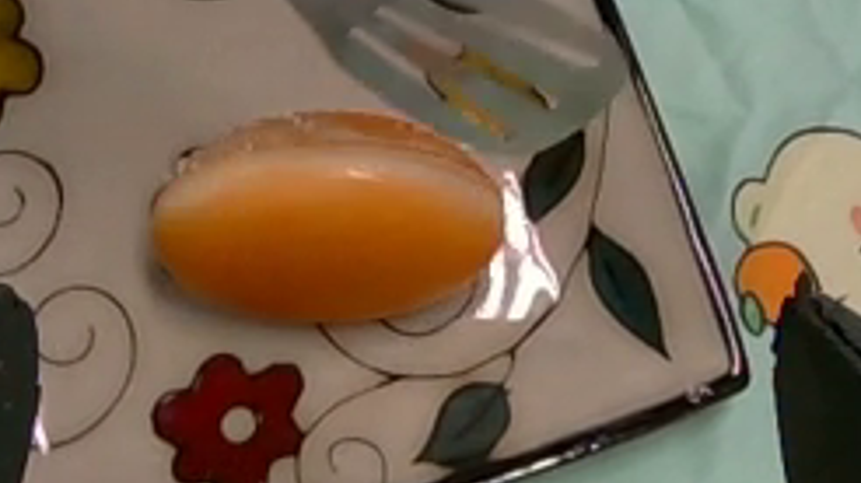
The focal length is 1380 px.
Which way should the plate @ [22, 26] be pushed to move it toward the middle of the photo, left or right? right
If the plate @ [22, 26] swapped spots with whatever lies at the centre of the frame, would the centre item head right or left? left
